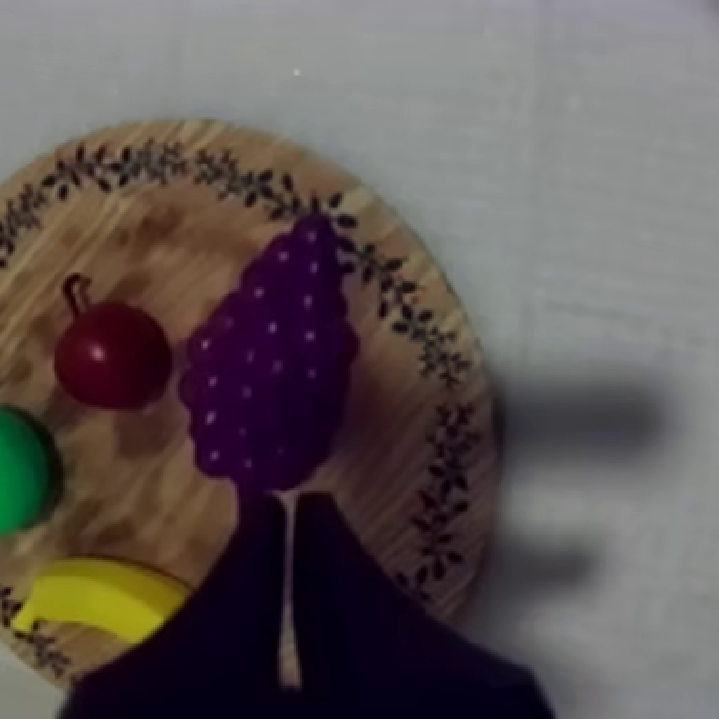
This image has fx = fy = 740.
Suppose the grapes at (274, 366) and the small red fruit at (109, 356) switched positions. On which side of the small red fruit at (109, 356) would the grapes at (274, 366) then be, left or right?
Left
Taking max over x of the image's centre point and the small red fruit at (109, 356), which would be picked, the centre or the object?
The centre
